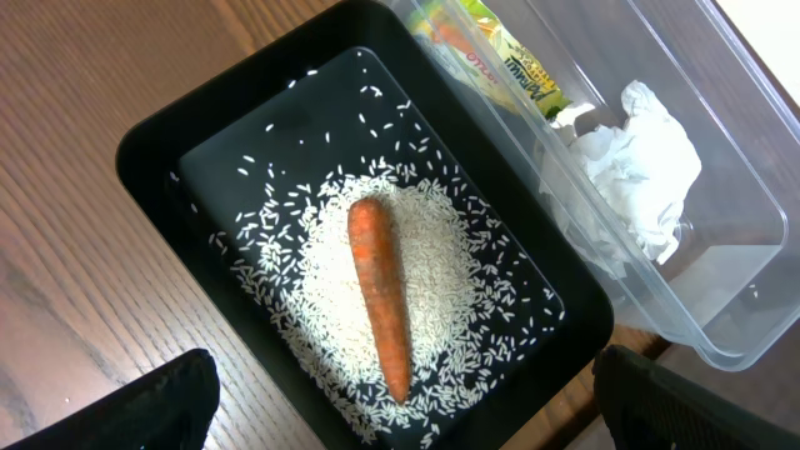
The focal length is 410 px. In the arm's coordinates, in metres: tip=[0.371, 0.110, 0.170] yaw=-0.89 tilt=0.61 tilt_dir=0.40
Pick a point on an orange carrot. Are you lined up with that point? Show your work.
Orange carrot: at (380, 294)
Going straight down, the gripper lands at: (349, 310)
Offset right in the picture ≈ 0.017 m
Offset up in the picture ≈ 0.012 m
Picture right, in the arm's axes = (cos(yaw), sin(yaw)) = (cos(-0.89), sin(-0.89)) = (0.629, -0.777)
Picture up, in the arm's axes = (-sin(yaw), cos(yaw)) = (0.777, 0.629)
Move = offset right · picture right + offset up · picture up = 0.017 · (0.629, -0.777) + 0.012 · (0.777, 0.629) = (0.020, -0.006) m
New position = tip + move = (0.371, 0.110) + (0.020, -0.006) = (0.391, 0.104) m
Distance to move = √(0.020² + (-0.006)²) = 0.021 m
Lined up (within 0.02 m)? 0.021 ≥ 0.02, so no
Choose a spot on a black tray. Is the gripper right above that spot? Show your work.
Black tray: at (149, 163)
Going straight down, the gripper lands at: (349, 310)
Offset right in the picture ≈ -0.122 m
Offset up in the picture ≈ 0.087 m
Picture right, in the arm's axes = (cos(yaw), sin(yaw)) = (cos(-0.89), sin(-0.89)) = (0.629, -0.777)
Picture up, in the arm's axes = (-sin(yaw), cos(yaw)) = (0.777, 0.629)
Move = offset right · picture right + offset up · picture up = -0.122 · (0.629, -0.777) + 0.087 · (0.777, 0.629) = (-0.009, 0.150) m
New position = tip + move = (0.371, 0.110) + (-0.009, 0.150) = (0.362, 0.260) m
Distance to move = √((-0.009)² + 0.150²) = 0.150 m
Lined up (within 0.02 m)? 0.150 ≥ 0.02, so no
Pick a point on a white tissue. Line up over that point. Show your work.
White tissue: at (638, 169)
Going straight down, the gripper lands at: (349, 310)
Offset right in the picture ≈ 0.195 m
Offset up in the picture ≈ 0.097 m
Picture right, in the arm's axes = (cos(yaw), sin(yaw)) = (cos(-0.89), sin(-0.89)) = (0.629, -0.777)
Picture up, in the arm's axes = (-sin(yaw), cos(yaw)) = (0.777, 0.629)
Move = offset right · picture right + offset up · picture up = 0.195 · (0.629, -0.777) + 0.097 · (0.777, 0.629) = (0.198, -0.091) m
New position = tip + move = (0.371, 0.110) + (0.198, -0.091) = (0.569, 0.019) m
Distance to move = √(0.198² + (-0.091)²) = 0.218 m
Lined up to begin with (within 0.02 m)? 0.218 ≥ 0.02, so no
